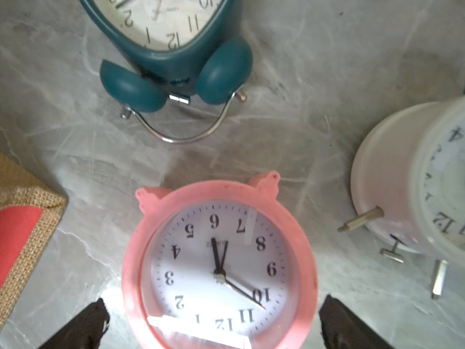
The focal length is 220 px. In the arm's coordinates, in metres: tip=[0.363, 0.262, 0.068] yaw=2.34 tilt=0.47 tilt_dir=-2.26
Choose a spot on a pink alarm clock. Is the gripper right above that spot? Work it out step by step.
Pink alarm clock: pixel (218, 276)
Where the gripper would land: (211, 290)
Offset right in the picture ≈ 0.003 m
Offset up in the picture ≈ 0.007 m
Picture right, in the arm's axes = (cos(yaw), sin(yaw)) = (cos(2.34), sin(2.34)) = (-0.696, 0.718)
Picture up, in the arm's axes = (-sin(yaw), cos(yaw)) = (-0.718, -0.696)
Move = offset right · picture right + offset up · picture up = 0.003 · (-0.696, 0.718) + 0.007 · (-0.718, -0.696) = (-0.007, -0.003) m
New position = tip + move = (0.363, 0.262) + (-0.007, -0.003) = (0.356, 0.259) m
Distance to move = √((-0.007)² + (-0.003)²) = 0.008 m
Lined up (within 0.02 m)? 0.008 < 0.02, so yes
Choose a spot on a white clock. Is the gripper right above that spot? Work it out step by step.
White clock: pixel (434, 179)
Where the gripper would land: (211, 290)
Offset right in the picture ≈ 0.114 m
Offset up in the picture ≈ 0.057 m
Picture right, in the arm's axes = (cos(yaw), sin(yaw)) = (cos(2.34), sin(2.34)) = (-0.696, 0.718)
Picture up, in the arm's axes = (-sin(yaw), cos(yaw)) = (-0.718, -0.696)
Move = offset right · picture right + offset up · picture up = 0.114 · (-0.696, 0.718) + 0.057 · (-0.718, -0.696) = (-0.120, 0.042) m
New position = tip + move = (0.363, 0.262) + (-0.120, 0.042) = (0.243, 0.304) m
Distance to move = √((-0.120)² + 0.042²) = 0.127 m
Lined up (within 0.02 m)? 0.127 ≥ 0.02, so no
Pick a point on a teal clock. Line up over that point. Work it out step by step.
Teal clock: pixel (177, 50)
Where the gripper would land: (211, 290)
Offset right in the picture ≈ -0.015 m
Offset up in the picture ≈ 0.111 m
Picture right, in the arm's axes = (cos(yaw), sin(yaw)) = (cos(2.34), sin(2.34)) = (-0.696, 0.718)
Picture up, in the arm's axes = (-sin(yaw), cos(yaw)) = (-0.718, -0.696)
Move = offset right · picture right + offset up · picture up = -0.015 · (-0.696, 0.718) + 0.111 · (-0.718, -0.696) = (-0.069, -0.088) m
New position = tip + move = (0.363, 0.262) + (-0.069, -0.088) = (0.294, 0.174) m
Distance to move = √((-0.069)² + (-0.088)²) = 0.112 m
Lined up to begin with (within 0.02 m)? 0.112 ≥ 0.02, so no
